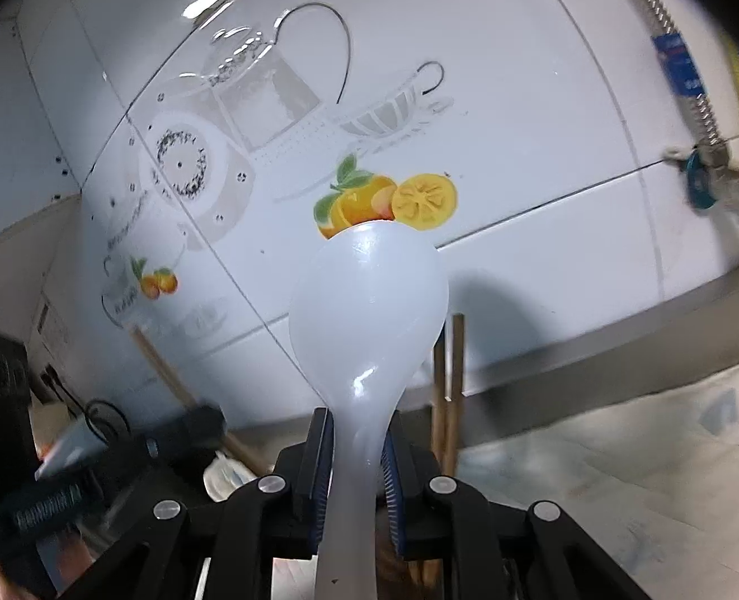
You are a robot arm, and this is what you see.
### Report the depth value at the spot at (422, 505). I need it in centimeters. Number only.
7.1

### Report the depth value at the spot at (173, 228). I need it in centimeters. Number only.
27.2

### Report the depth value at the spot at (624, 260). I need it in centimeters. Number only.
19.8

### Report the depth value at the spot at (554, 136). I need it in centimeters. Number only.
17.6

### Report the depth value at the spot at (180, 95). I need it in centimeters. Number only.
20.8

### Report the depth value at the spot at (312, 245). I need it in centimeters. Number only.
25.2

